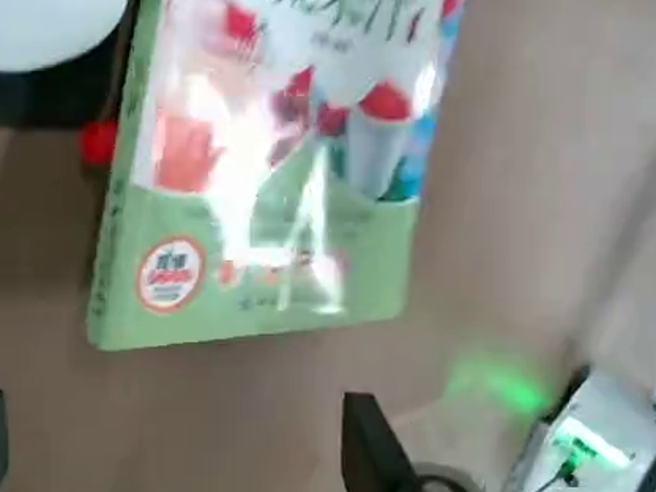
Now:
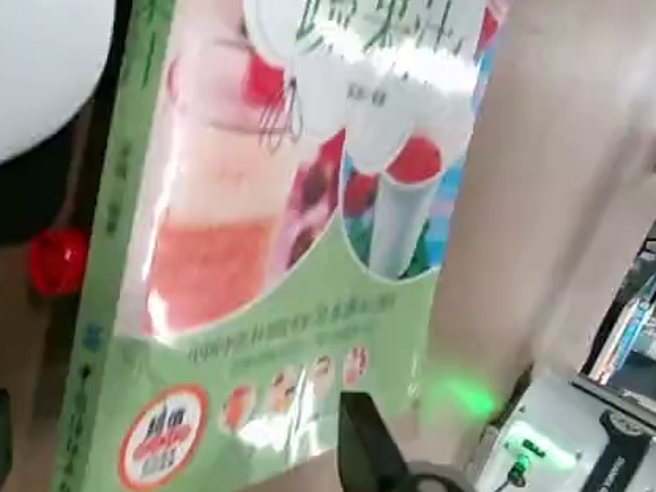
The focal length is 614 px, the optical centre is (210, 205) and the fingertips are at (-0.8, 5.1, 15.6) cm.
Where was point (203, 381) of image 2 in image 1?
[201, 239]
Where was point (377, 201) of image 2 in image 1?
[349, 129]
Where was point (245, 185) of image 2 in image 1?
[228, 95]
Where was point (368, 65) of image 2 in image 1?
[329, 19]
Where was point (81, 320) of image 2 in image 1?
[112, 177]
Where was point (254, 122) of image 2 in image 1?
[233, 51]
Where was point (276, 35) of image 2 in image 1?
out of view
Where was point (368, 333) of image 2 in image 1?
[348, 240]
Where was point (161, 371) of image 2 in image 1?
[167, 220]
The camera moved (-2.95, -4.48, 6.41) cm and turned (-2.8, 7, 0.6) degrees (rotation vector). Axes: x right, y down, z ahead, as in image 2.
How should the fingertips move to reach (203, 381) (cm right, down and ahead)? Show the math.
In image 1: (201, 239)
Lens distortion: small
Without the rotation = (201, 239) rotated by (2.8, -7, -0.6) degrees = (126, 210)
Disparity in y = 210 - 381 = -171 px
Pixels from centre = 210 - 205 = 5 px
Depth = (focal length · move down - pixels from centre · move ahead) / disparity = (614 · (-4.48) - 5 · 6.41) / (-171) = (-2750.72 - 32.05) / (-171) = -2782.77 / (-171) = 16.3 cm
Right of the camera = (x - centre x) · depth / focal length = (203 - 210) · 16.3 / 614 = -0.2 cm
Down from the camera = (y - centre y) · depth / focal length = (381 - 205) · 16.3 / 614 = 4.7 cm
Offset = (right, down, depth) - fingertips = (-0.2, 4.7, 16.3) - (-0.8, 5.1, 15.6) = (0.6, -0.4, 0.7) cm
Would the fingertips close on that exact spot? maybe
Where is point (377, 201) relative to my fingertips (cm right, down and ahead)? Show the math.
In image 1: (349, 129)
Lens distortion: small
Without the rotation = (349, 129) rotated by (2.8, -7, -0.6) degrees = (272, 99)
Disparity in x = 272 - 377 = -105 px
Pixels from centre = 272 - 210 = 62 px
Depth = (focal length · move right - pixels from centre · move ahead) / disparity = (614 · (-2.95) - 62 · 6.41) / (-105) = (-1811.3 - 397.42) / (-105) = -2208.72 / (-105) = 21.0 cm
Right of the camera = (x - centre x) · depth / focal length = (377 - 210) · 21.0 / 614 = 5.7 cm
Down from the camera = (y - centre y) · depth / focal length = (201 - 205) · 21.0 / 614 = -0.1 cm
Offset = (right, down, depth) - fingertips = (5.7, -0.1, 21.0) - (-0.8, 5.1, 15.6) = (6.5, -5.2, 5.4) cm
Would the fingertips close on that exact spot? no
